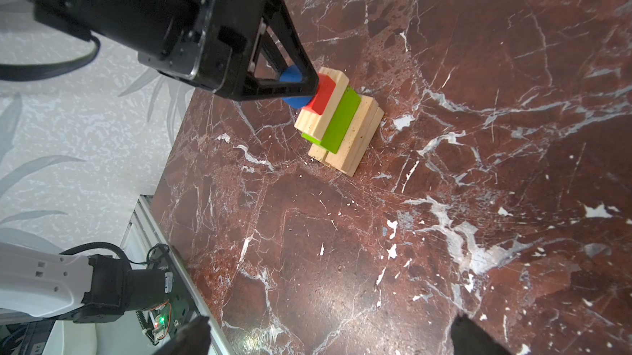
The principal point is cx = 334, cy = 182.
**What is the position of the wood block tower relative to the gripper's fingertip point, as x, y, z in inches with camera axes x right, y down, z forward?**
0.4, -4.4, 5.7

